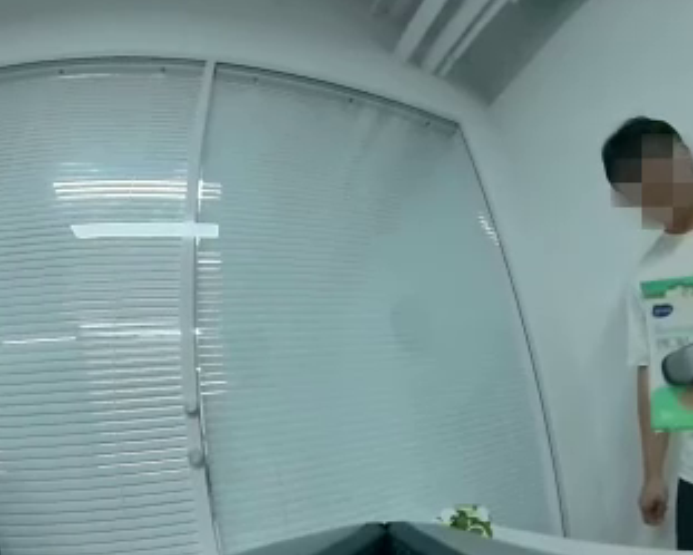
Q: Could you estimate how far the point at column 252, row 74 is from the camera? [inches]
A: 43 in
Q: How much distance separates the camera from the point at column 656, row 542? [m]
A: 0.56 m
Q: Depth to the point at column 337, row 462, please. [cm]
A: 71 cm
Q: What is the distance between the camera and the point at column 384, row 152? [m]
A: 1.15 m
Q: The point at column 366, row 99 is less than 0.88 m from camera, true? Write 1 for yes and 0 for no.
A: 0
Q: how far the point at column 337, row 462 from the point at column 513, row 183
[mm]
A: 1272 mm
